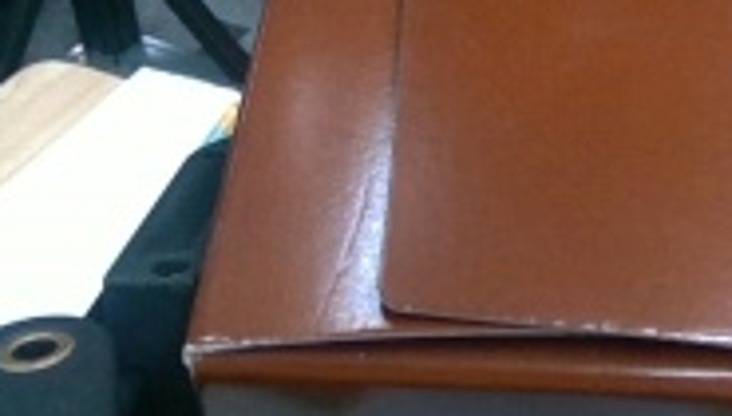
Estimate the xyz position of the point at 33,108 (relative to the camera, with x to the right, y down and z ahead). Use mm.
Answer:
(-204, -61, 538)

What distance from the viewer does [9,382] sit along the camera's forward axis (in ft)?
0.23

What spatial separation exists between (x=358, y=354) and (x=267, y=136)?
0.082 ft

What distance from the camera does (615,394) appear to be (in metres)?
0.06

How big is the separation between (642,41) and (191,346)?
0.06m

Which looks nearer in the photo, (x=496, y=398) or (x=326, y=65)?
(x=496, y=398)

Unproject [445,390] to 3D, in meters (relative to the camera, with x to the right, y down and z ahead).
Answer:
(0.006, 0.014, 0.065)

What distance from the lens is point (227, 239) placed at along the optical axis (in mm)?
73

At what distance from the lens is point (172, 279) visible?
0.258 feet

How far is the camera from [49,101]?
54.5 centimetres

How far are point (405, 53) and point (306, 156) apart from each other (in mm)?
17

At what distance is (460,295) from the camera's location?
0.07 meters

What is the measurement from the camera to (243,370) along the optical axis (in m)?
0.07

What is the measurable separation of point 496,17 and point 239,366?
0.154 ft

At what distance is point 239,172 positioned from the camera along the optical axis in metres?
0.08

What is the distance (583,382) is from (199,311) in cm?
3.0

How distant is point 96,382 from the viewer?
0.230 ft

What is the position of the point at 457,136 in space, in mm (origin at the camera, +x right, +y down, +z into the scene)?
(8, -7, 79)

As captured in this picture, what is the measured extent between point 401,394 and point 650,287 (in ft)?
0.07

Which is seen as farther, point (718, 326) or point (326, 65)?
point (326, 65)
